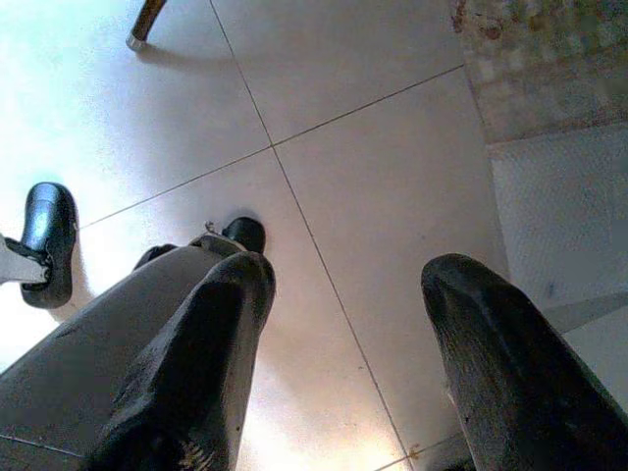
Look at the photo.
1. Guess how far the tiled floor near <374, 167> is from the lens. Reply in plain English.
The depth is 0.640 m.
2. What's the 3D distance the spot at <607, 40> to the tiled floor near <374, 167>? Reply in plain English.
Straight line: 0.451 m.
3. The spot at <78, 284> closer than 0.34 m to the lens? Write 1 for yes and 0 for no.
0
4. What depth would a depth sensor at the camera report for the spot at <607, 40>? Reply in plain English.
It's roughly 0.662 m from the lens.
